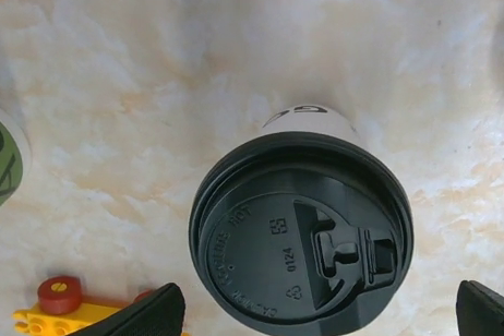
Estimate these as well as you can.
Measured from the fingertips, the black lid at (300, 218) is 0.033 meters away.
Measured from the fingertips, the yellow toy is 0.242 meters away.
